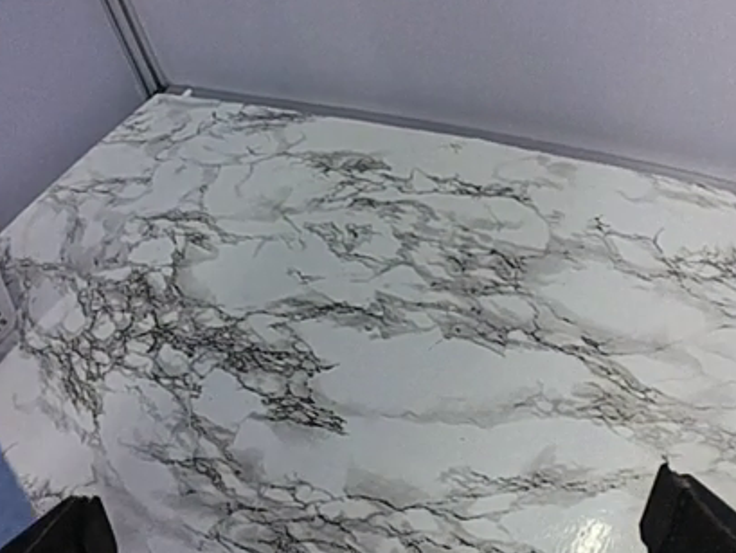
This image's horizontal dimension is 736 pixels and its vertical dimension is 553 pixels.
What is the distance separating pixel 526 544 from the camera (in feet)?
1.074

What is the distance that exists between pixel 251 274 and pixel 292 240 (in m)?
0.049

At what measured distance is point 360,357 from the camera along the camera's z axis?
1.468 feet

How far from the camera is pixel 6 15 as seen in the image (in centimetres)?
65.8

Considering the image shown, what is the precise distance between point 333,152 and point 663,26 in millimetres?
346

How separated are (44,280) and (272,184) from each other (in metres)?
0.266

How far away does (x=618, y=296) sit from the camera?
1.410 feet

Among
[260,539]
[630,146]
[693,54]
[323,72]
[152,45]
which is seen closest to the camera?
[260,539]

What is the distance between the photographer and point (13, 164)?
0.737m

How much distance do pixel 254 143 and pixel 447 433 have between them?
42.2cm

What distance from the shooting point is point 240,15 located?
0.682 metres

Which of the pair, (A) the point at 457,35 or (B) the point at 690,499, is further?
(A) the point at 457,35

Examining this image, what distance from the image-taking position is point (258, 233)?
0.567 metres

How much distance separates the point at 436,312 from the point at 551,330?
0.087 metres

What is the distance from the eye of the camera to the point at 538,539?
328mm

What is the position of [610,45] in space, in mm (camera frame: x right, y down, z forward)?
(205, -190, 468)

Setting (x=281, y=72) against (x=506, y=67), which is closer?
(x=506, y=67)

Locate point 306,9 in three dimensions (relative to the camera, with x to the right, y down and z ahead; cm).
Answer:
(-6.6, -28.5, 62.2)

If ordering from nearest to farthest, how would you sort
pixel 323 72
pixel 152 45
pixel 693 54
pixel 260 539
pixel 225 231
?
pixel 260 539
pixel 693 54
pixel 225 231
pixel 323 72
pixel 152 45

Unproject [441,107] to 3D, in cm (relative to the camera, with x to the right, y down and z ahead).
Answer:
(7.7, -17.5, 62.6)

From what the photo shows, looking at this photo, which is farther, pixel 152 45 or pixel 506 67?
pixel 152 45

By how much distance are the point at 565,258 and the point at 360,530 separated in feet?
0.831

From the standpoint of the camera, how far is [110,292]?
557mm
